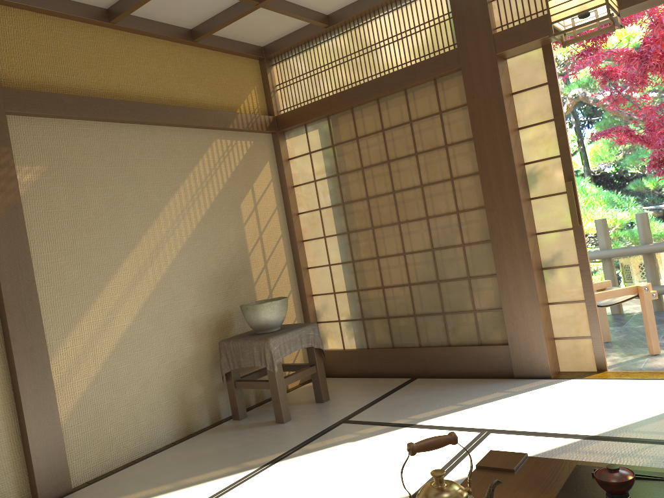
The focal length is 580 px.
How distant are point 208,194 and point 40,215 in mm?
1330

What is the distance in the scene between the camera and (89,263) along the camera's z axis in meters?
3.65

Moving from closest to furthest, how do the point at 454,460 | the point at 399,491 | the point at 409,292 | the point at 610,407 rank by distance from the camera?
the point at 399,491 → the point at 454,460 → the point at 610,407 → the point at 409,292

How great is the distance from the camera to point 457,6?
4.01m

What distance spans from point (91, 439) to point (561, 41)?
11.0ft

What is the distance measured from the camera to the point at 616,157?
9.10m

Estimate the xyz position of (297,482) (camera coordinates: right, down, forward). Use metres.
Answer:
(-0.17, 1.17, 2.88)

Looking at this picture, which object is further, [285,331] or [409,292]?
[409,292]

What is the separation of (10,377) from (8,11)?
85.4 inches

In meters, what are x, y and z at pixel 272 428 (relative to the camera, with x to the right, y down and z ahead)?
(-0.40, 1.20, 3.84)

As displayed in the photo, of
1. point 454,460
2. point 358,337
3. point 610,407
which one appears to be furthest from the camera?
point 358,337

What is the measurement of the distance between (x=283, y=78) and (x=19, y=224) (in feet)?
8.82

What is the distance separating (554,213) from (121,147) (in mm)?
3011

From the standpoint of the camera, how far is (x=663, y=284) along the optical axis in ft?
29.4

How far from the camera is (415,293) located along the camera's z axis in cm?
457

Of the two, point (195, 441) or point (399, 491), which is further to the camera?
point (195, 441)

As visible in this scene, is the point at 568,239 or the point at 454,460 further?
the point at 568,239

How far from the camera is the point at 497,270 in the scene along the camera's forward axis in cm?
404

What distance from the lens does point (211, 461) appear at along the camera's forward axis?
341cm

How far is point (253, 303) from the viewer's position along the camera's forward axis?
4.39m

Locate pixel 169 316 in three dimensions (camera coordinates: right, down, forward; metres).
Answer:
(-1.15, 0.48, 4.07)

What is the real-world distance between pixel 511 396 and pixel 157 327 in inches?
94.5

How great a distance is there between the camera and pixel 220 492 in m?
2.92
